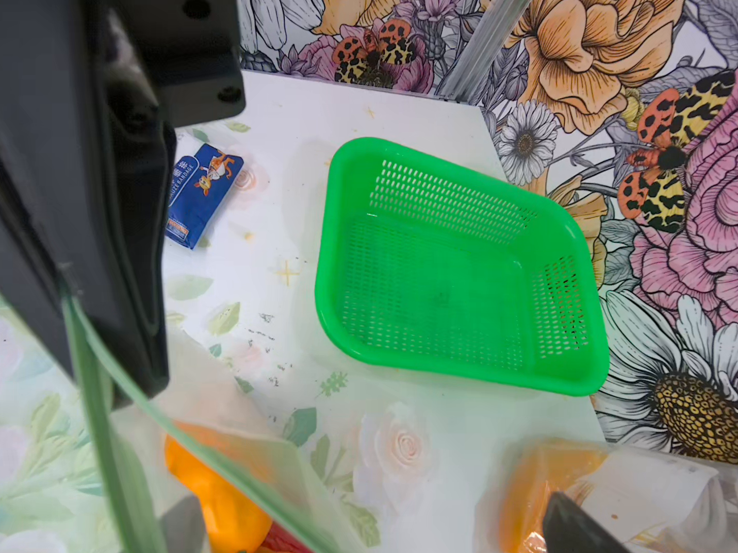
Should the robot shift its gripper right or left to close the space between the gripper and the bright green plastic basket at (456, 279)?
Right

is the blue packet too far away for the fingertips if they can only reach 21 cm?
Yes

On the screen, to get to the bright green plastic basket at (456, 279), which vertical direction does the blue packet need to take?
Down

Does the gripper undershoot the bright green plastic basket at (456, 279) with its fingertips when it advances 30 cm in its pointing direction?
Yes

